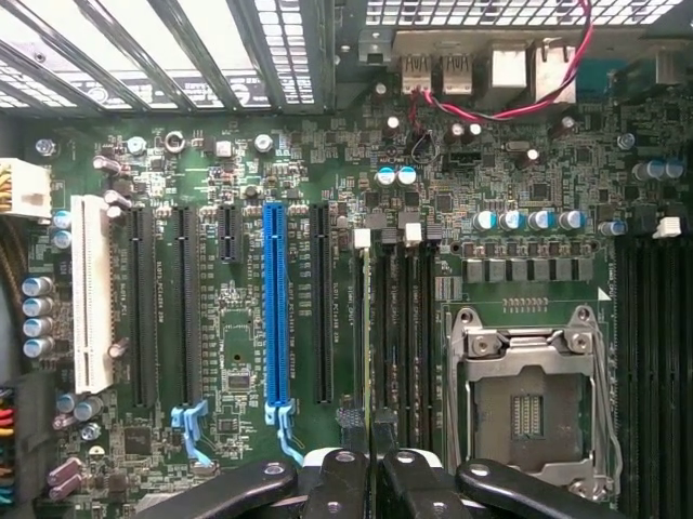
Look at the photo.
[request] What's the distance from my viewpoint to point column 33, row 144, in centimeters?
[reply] approx. 19.5 centimeters
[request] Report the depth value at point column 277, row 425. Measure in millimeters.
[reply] approx. 199 millimeters
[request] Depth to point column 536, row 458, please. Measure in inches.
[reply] approx. 7.8 inches
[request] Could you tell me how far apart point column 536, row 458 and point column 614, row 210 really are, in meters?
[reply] approx. 0.124 meters
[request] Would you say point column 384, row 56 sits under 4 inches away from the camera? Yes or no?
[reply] no
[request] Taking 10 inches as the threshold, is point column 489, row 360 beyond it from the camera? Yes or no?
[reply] no
